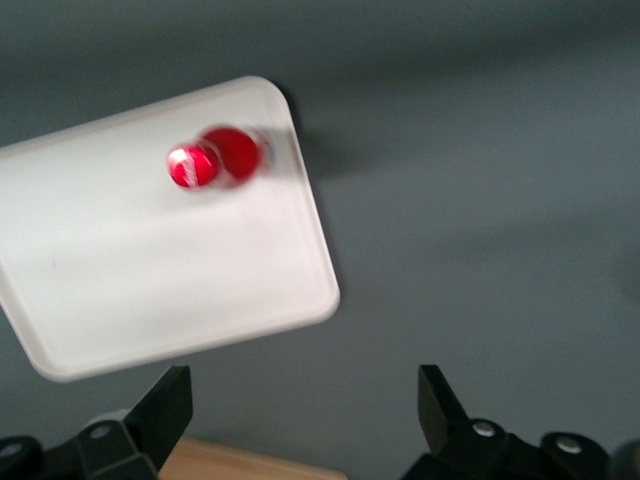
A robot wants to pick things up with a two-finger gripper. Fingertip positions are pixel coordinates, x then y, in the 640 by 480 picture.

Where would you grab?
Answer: [[207, 124], [228, 200]]

